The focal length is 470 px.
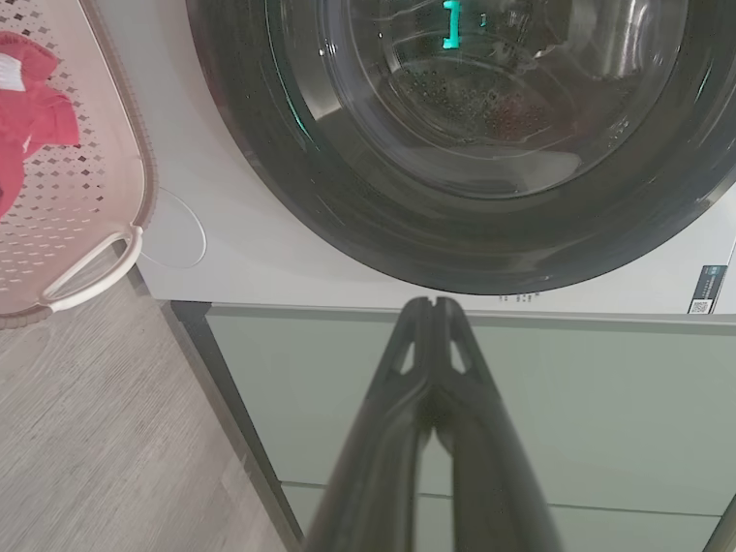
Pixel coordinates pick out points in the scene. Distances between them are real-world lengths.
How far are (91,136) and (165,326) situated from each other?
349mm

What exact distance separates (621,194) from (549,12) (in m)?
0.18

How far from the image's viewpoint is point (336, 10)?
45.0 centimetres

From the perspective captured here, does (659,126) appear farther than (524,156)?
No

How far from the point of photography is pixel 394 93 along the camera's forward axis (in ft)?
1.59

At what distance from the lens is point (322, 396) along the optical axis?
756 mm

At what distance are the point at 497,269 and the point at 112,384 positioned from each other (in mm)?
526

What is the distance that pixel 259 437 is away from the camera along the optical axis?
87.8 centimetres

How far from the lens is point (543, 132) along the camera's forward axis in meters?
0.45

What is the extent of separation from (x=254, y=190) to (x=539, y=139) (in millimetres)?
310

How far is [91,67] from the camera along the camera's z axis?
46.6 cm

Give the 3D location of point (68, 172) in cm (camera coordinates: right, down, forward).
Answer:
(-29.2, -10.2, 51.7)

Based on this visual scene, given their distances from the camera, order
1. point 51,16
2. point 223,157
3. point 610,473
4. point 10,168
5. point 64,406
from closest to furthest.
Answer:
point 10,168, point 51,16, point 223,157, point 64,406, point 610,473

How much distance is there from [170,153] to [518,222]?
379 millimetres

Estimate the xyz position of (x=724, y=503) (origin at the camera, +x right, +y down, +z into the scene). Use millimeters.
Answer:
(581, 375, 677)

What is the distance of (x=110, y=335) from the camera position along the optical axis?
677mm

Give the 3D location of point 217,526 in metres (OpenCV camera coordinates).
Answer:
(-0.271, 0.456, 0.900)

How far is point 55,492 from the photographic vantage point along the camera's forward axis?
59.1cm

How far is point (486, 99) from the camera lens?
1.515 ft

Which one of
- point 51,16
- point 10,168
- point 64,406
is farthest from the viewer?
point 64,406

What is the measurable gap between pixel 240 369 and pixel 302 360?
111 millimetres

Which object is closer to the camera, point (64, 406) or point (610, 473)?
point (64, 406)

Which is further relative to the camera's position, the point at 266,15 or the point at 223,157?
the point at 223,157
